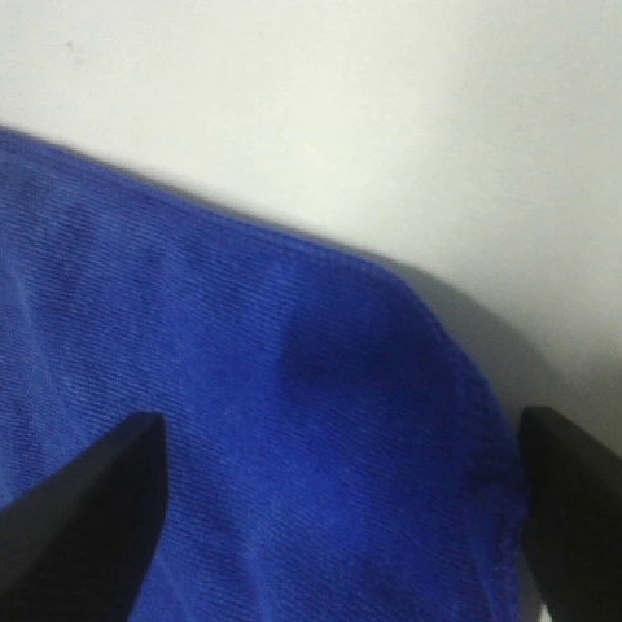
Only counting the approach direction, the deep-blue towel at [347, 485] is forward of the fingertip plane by 0.016 meters.
